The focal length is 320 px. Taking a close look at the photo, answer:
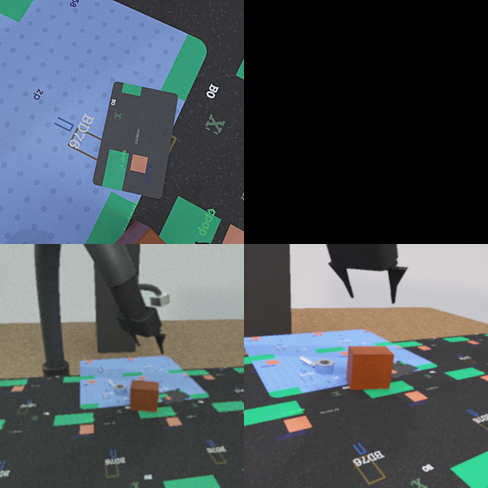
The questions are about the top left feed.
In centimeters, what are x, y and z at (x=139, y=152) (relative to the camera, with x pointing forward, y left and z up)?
(25.0, -1.3, -2.4)

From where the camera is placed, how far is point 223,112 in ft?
0.870

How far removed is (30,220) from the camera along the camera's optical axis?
0.758ft

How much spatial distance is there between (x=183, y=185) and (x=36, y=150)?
0.385ft

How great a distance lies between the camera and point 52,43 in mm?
267

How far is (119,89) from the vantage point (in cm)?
26.1

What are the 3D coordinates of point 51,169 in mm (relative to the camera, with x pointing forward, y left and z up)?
(241, 54, -37)

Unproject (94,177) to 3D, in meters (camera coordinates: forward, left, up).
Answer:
(0.242, 0.021, -0.042)

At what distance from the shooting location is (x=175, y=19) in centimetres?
28.2

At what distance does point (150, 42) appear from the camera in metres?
0.274

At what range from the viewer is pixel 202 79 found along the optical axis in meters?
0.271

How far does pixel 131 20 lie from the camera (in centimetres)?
27.8

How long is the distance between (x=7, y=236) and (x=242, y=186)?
18.2 centimetres

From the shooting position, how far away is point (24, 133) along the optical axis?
9.69 inches
